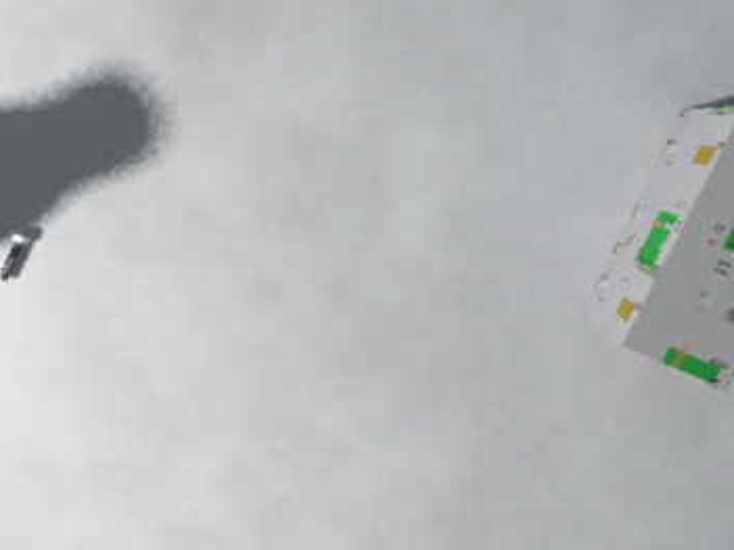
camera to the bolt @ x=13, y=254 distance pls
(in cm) 33.5
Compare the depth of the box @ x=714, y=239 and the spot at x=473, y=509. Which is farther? spot at x=473, y=509
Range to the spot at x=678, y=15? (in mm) 302
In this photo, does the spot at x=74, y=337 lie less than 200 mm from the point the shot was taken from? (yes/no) No.
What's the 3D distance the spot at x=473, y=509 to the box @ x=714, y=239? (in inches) 6.4
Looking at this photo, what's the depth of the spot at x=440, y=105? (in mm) 315
